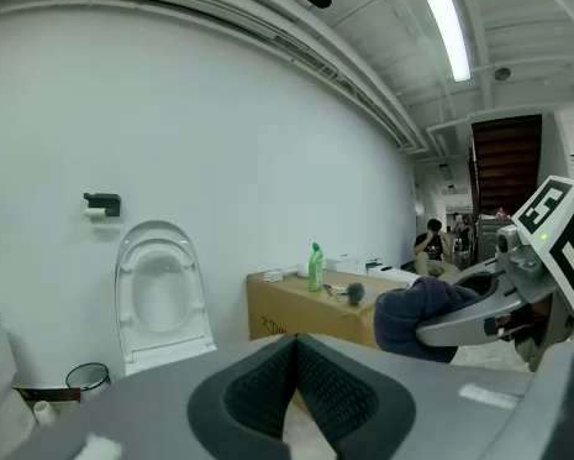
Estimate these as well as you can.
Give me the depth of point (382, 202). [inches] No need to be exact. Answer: Roughly 95 in from the viewpoint.
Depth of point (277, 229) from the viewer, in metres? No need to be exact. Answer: About 1.33 m from the camera.
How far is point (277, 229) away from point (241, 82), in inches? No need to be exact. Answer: About 45 in apart.
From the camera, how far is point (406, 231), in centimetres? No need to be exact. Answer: Looks like 310 cm.
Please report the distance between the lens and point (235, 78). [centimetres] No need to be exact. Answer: Somewhere near 114 cm.
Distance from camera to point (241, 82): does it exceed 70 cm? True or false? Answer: true
